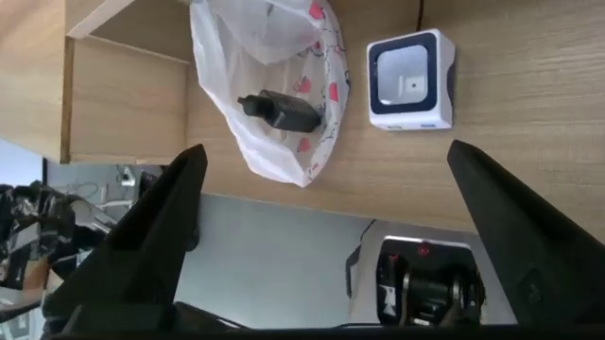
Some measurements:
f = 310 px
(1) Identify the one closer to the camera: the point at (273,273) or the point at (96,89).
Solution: the point at (96,89)
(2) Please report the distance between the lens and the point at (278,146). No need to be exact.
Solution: approx. 49 centimeters
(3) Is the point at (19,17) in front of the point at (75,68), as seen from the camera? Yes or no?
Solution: no
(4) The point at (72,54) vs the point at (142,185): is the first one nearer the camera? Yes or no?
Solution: yes
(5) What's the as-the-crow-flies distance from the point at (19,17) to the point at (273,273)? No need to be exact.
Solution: approx. 138 centimeters
